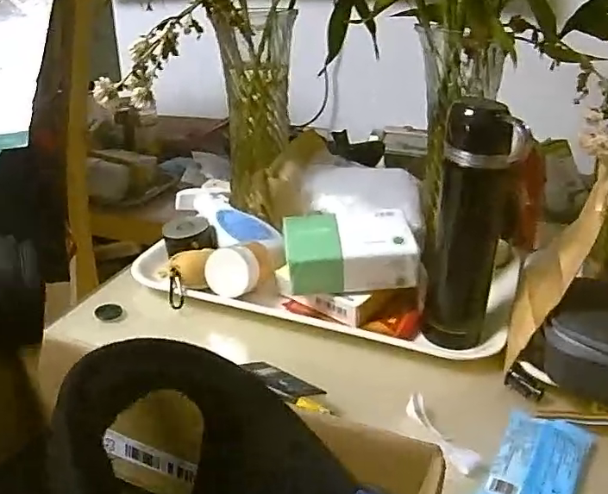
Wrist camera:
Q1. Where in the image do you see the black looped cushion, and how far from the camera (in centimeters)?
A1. (166,470), 32.7 cm

